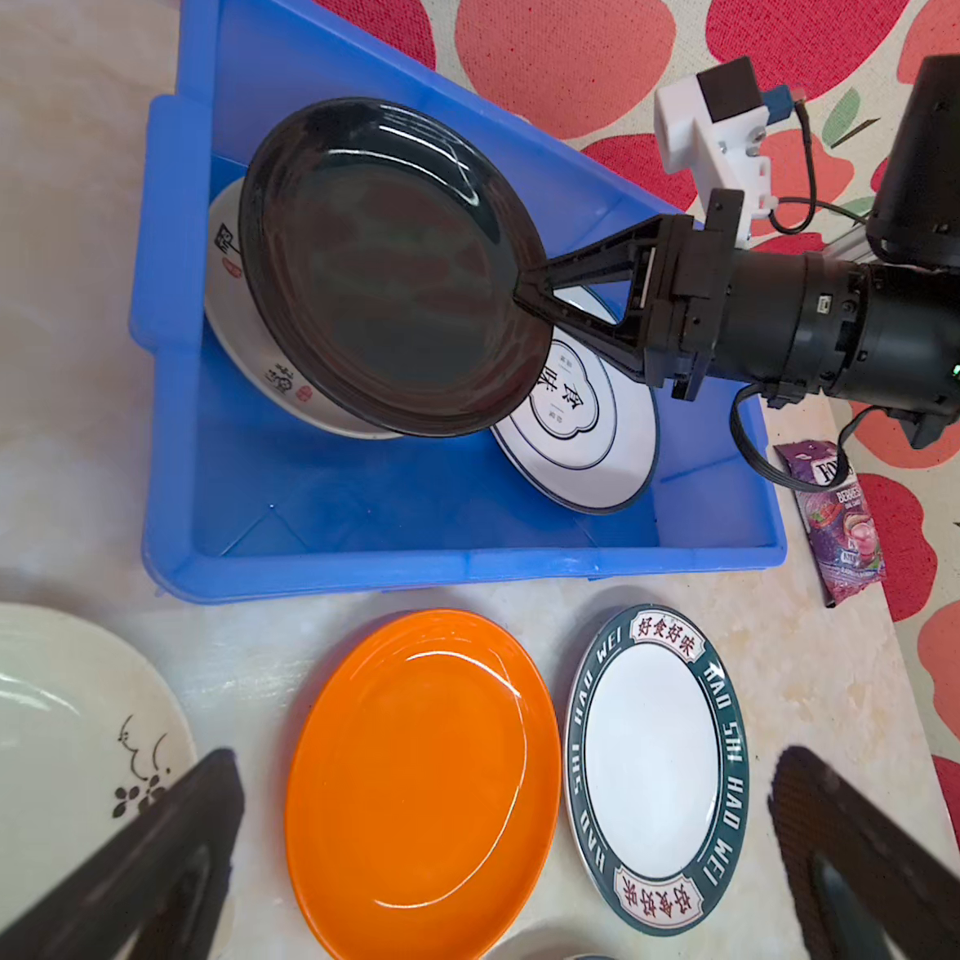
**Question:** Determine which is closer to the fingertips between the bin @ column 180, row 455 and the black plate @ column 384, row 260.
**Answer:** The nearer one: the bin.

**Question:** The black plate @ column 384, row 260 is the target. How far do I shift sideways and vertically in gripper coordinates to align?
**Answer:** It's 2.2 inches to the left and 2.0 inches up.

